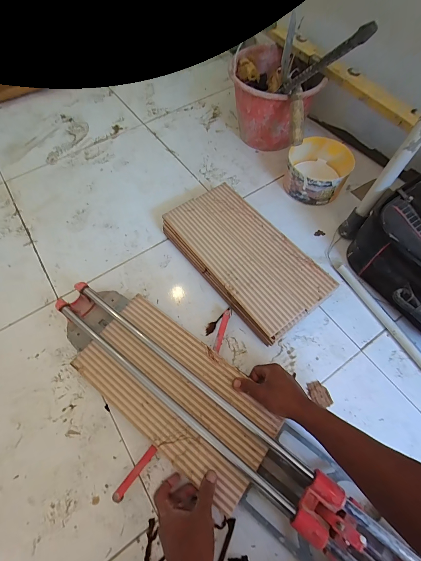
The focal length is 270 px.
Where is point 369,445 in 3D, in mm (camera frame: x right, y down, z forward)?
(217, 225, 372)

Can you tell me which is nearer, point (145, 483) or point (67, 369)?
point (145, 483)

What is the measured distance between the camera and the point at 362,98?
679 mm

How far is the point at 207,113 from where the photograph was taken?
3.325 ft

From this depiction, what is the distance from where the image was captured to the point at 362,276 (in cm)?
65.6

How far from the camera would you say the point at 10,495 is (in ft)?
1.578

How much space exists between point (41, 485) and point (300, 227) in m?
0.800

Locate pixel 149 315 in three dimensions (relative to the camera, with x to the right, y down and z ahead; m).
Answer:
(-0.135, 0.077, 0.602)

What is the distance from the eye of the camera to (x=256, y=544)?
0.444 meters

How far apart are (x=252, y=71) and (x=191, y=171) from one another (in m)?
0.328

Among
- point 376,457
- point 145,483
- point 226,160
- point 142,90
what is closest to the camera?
point 376,457

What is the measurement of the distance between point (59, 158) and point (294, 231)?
805mm

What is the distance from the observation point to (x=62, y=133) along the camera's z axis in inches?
38.70

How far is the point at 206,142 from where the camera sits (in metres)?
0.934

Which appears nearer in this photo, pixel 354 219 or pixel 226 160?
pixel 354 219

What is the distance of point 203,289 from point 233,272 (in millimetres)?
95

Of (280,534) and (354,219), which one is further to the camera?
(354,219)

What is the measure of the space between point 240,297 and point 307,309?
0.142 m

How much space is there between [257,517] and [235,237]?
0.539 meters

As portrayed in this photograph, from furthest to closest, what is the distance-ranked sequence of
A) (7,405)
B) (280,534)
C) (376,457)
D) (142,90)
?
(142,90) > (7,405) > (280,534) > (376,457)

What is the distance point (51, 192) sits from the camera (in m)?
0.842

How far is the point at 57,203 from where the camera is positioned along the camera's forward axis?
0.820 meters

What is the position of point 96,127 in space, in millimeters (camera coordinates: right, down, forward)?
(-418, -559, 998)
